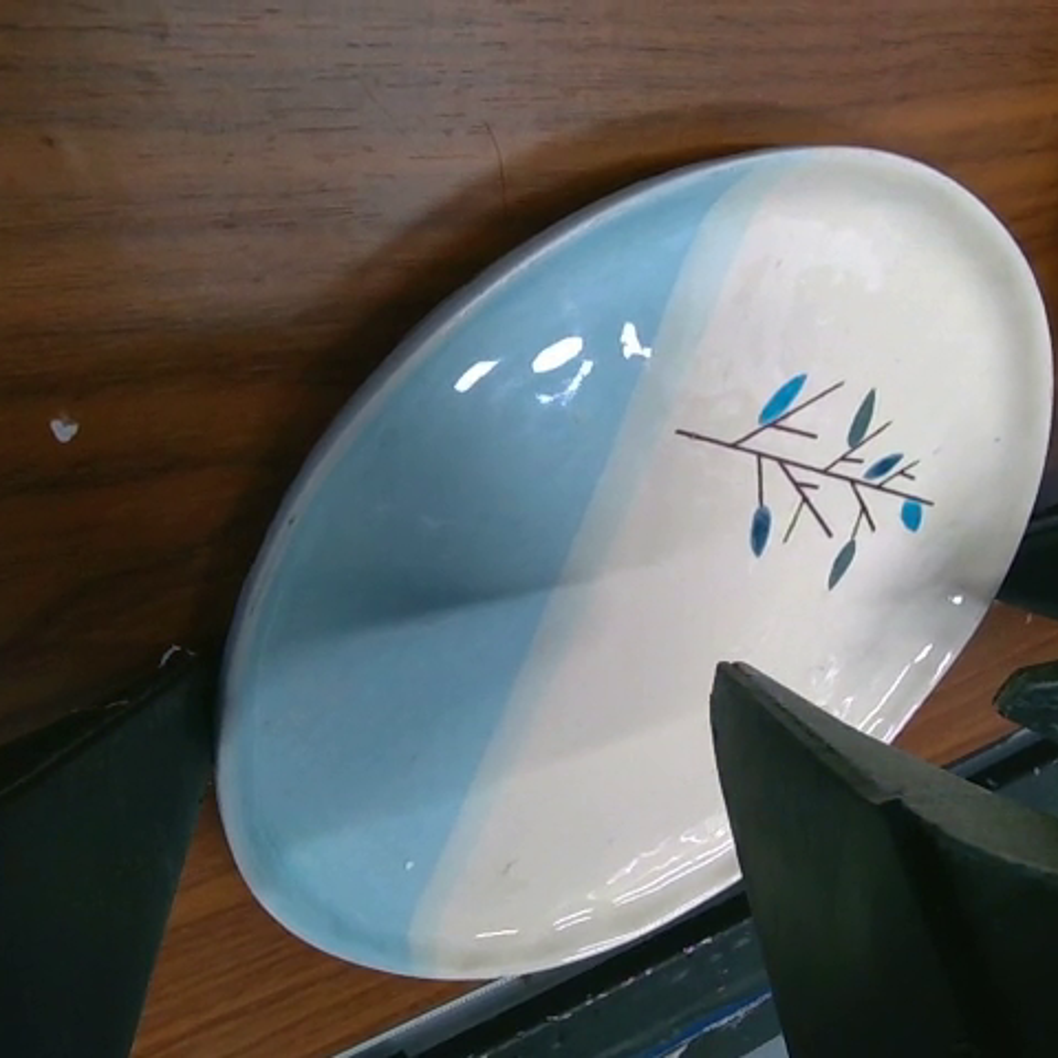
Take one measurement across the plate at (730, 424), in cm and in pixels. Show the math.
True span ≈ 19.2 cm
Edges: (257, 896), (995, 221)
Apparent span = √((995 - 257)² + (896 - 221)²) = 1000 px
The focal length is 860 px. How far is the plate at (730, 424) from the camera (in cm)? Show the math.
Depth = focal length × true span / apparent span = 860 × 19.2 / 1000 = 16.5 cm
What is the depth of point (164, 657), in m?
0.143
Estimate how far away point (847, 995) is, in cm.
9.1
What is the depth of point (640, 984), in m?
0.300
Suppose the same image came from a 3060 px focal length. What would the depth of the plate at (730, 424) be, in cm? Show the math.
Depth = focal length × true span / apparent span = 3060 × 19.2 / 1000 = 58.8 cm
